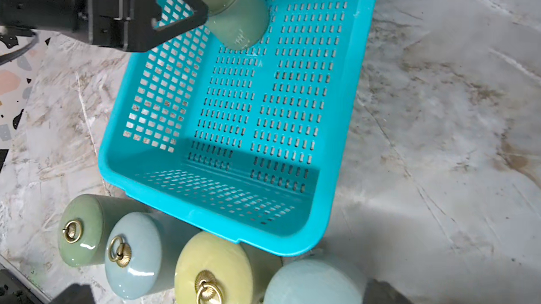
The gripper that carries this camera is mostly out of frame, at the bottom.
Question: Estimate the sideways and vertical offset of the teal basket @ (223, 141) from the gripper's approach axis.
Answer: Left 0.4 inches, down 3.6 inches.

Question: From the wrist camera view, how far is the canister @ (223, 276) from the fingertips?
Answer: Around 6.2 inches.

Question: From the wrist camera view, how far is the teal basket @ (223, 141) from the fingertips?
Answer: Around 11.4 inches.

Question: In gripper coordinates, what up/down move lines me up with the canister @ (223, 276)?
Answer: Down 4.7 inches.

